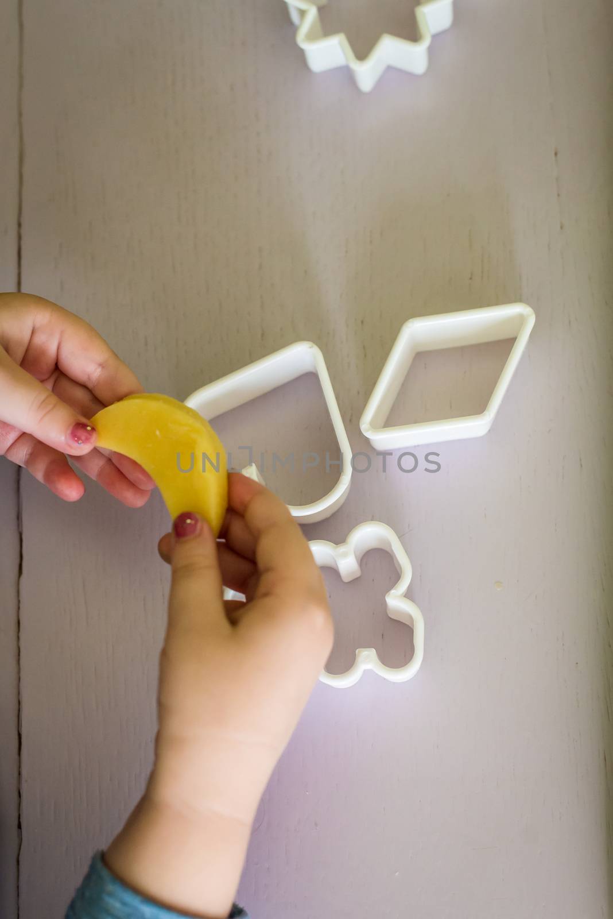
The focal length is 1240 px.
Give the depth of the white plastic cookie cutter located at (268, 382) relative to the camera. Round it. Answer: ~0.51 meters
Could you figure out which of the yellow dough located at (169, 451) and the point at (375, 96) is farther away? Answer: the point at (375, 96)
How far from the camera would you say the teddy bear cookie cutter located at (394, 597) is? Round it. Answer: ~0.48 meters
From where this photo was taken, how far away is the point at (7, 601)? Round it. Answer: ~0.51 meters
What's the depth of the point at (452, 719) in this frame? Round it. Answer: ~0.48 meters
